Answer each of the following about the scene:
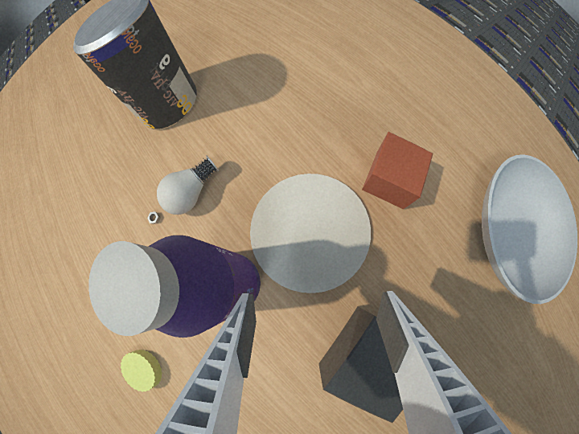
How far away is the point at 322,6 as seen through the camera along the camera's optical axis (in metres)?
0.266

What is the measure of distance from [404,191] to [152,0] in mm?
462

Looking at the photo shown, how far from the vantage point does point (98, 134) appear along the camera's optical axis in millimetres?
243

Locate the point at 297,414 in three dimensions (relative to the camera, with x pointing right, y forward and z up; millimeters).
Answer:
(7, 177, -157)

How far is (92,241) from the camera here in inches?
8.51

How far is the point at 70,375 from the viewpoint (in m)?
0.187

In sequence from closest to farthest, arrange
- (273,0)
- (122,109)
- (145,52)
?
(145,52), (122,109), (273,0)

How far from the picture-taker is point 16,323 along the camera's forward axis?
0.200 meters

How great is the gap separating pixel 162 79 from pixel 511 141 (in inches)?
13.46

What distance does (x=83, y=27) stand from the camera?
0.409 ft

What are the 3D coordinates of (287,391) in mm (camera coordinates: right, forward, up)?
(-2, 182, -136)

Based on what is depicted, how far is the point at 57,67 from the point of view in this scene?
286 mm

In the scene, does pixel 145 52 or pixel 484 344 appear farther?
pixel 484 344

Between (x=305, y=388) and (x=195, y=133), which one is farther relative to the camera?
(x=195, y=133)

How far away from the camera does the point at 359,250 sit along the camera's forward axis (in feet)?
0.653

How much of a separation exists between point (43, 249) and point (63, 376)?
0.475 feet

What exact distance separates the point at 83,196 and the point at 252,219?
19.0 cm

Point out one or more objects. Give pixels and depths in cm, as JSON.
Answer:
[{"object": "bulb", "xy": [183, 187], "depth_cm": 19.0}, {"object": "coaster", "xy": [310, 233], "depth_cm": 20.4}, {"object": "bottle", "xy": [154, 289], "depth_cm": 7.1}, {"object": "cap", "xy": [141, 370], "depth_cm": 17.7}, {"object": "cube", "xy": [362, 368], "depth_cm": 13.6}, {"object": "nut", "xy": [150, 218], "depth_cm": 21.4}]
